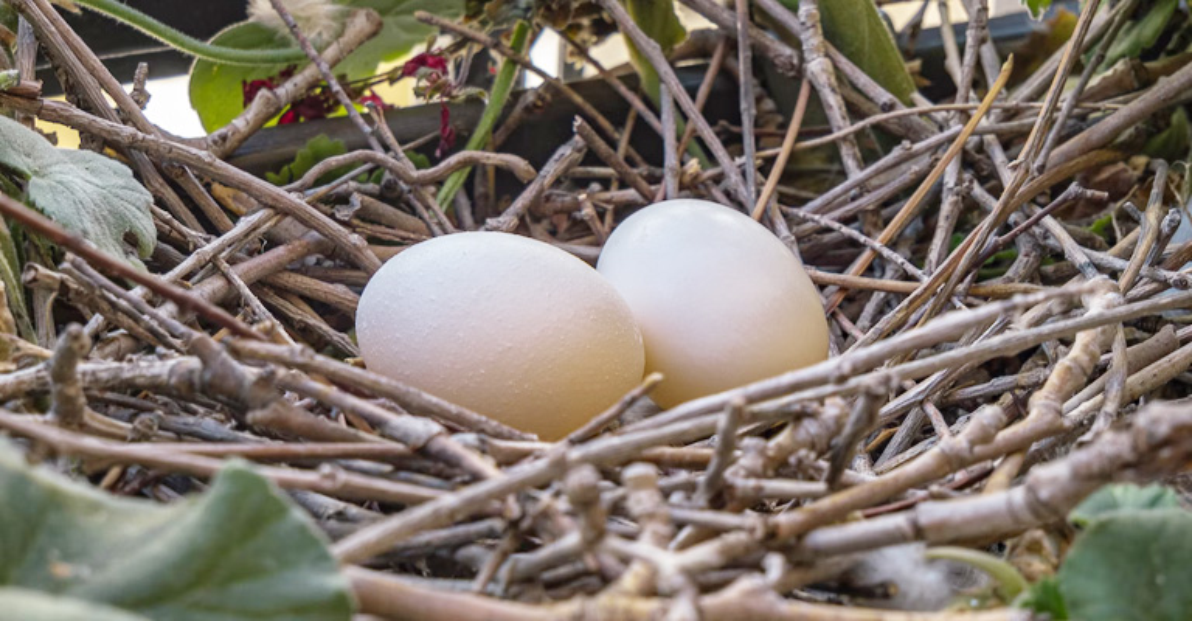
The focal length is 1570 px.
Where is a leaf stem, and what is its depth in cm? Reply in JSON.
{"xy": [489, 111], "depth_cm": 27.8}
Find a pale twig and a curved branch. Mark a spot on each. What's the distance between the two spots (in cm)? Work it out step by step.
Pale twig: at (783, 151), depth ≈ 26.7 cm
Curved branch: at (413, 174), depth ≈ 25.0 cm
Difference across the image ≈ 6.1 cm
Depth difference = 26.7 - 25.0 = 1.7 cm
Straight-line distance = √(difference across the image² + depth difference²) = √(6.1² + 1.7²) = 6.3 cm
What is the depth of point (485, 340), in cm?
20.3
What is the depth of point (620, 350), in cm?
20.9
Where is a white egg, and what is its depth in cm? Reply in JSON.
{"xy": [502, 329], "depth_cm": 20.4}
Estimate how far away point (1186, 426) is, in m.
0.155
